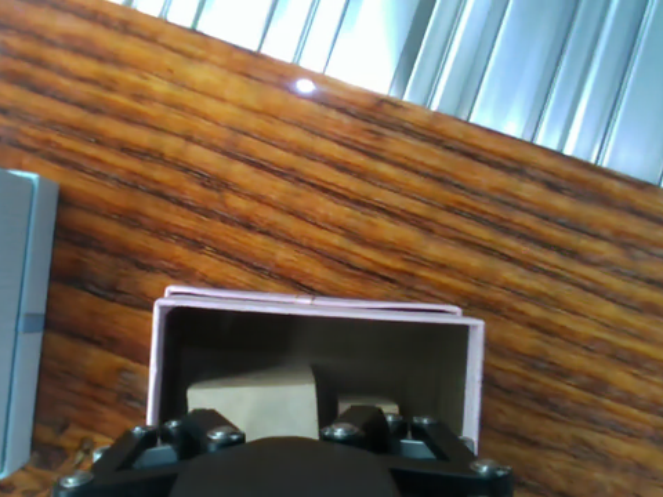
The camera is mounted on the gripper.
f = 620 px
Is the pink wall at (318, 309) farther from the camera than pixel (51, 216), or is it the other way around?
pixel (51, 216)
Pixel (442, 218) — depth?
347 mm
Could you estimate how far pixel (194, 40) is from the camera?
341 mm
Find the real distance, not the image one, between the pink wall at (318, 309) and pixel (51, 216).
158 mm
